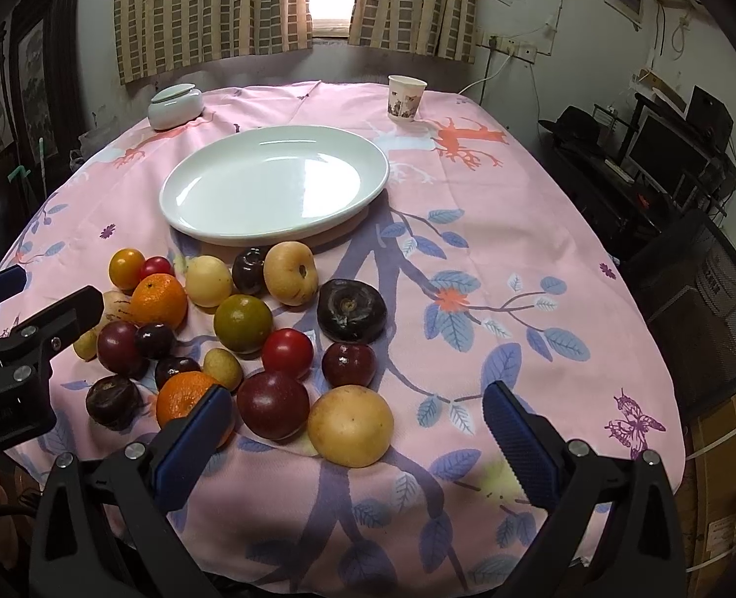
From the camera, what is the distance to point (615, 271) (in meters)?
0.275

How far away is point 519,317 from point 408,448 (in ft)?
0.447

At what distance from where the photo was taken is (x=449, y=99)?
2.052ft

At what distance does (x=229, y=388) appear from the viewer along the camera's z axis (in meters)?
0.161

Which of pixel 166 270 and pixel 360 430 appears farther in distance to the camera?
pixel 166 270

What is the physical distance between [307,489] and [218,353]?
0.320 ft

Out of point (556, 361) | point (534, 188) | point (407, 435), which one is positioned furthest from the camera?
point (534, 188)

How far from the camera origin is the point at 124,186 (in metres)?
0.326

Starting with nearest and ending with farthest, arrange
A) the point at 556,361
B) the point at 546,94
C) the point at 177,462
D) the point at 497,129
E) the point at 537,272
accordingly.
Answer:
the point at 177,462 → the point at 556,361 → the point at 537,272 → the point at 497,129 → the point at 546,94

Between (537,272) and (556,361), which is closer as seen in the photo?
(556,361)

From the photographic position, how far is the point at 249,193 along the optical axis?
11.91 inches

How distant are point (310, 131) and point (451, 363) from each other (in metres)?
0.356

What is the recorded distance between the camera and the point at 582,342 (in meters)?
0.206

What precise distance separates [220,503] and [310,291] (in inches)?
5.91

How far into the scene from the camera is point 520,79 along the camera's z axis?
0.926 m

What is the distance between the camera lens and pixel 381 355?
20.0 centimetres

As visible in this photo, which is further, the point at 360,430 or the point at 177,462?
the point at 360,430

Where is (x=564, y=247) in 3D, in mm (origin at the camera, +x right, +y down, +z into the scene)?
(221, -58, 284)

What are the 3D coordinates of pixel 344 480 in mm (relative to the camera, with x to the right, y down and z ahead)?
(-11, 88, 128)

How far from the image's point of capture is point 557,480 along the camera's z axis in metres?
0.056

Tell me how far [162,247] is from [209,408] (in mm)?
240

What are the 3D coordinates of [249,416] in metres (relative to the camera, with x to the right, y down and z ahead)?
(-0.060, 0.060, 0.138)

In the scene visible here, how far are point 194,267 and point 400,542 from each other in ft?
0.717
